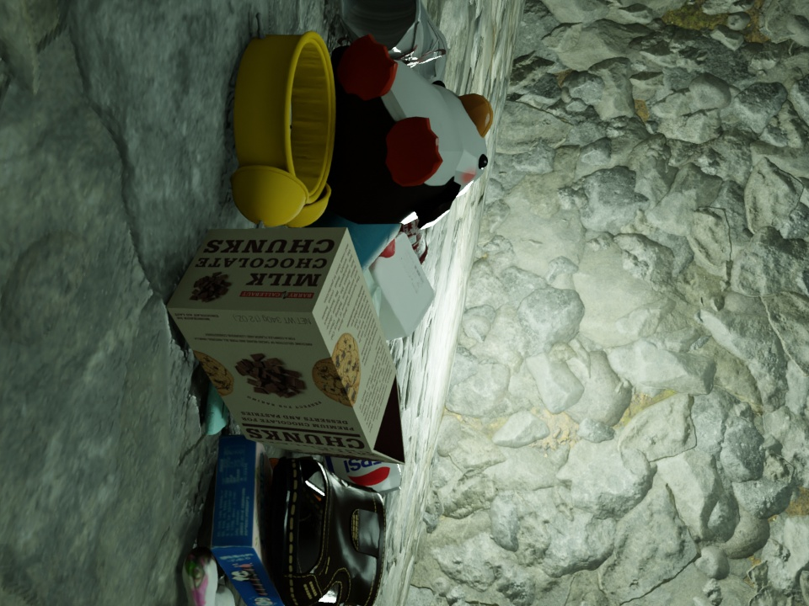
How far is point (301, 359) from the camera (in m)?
0.491
